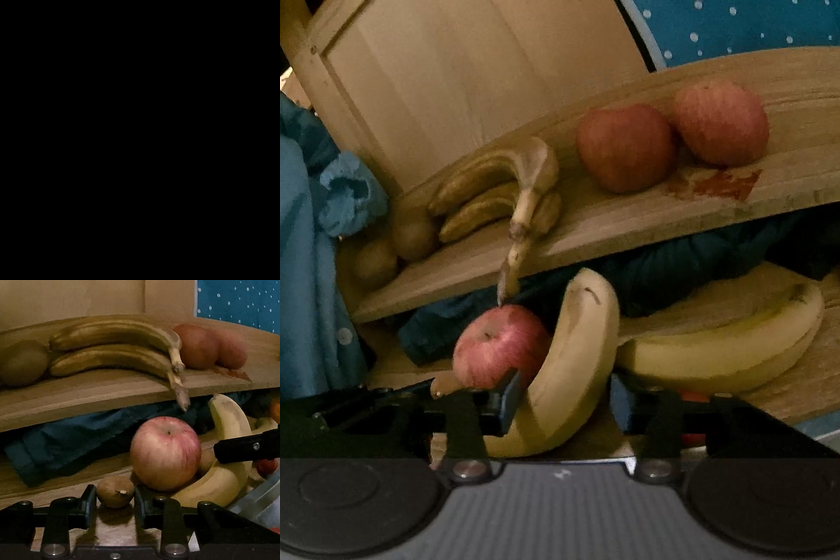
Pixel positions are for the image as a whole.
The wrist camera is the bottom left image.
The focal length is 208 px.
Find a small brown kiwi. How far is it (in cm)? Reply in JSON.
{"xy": [115, 495], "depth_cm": 14.2}
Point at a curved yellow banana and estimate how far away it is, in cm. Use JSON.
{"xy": [235, 474], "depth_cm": 14.5}
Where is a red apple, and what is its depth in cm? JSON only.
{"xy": [165, 453], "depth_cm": 14.9}
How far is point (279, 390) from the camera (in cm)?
36.8
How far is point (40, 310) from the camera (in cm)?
21.5
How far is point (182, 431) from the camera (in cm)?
16.4
